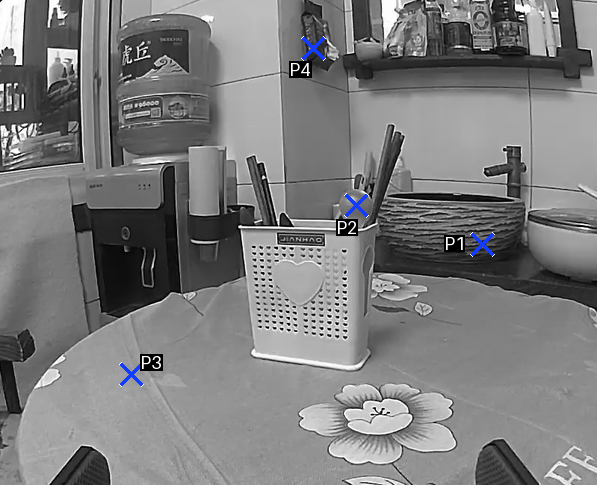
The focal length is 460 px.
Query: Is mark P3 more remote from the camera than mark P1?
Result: no
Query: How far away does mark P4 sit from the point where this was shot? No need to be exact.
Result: about 1224 mm
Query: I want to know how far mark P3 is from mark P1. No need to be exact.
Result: about 797 mm
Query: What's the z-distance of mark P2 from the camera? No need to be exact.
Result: about 492 mm
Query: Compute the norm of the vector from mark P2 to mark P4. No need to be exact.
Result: about 895 mm
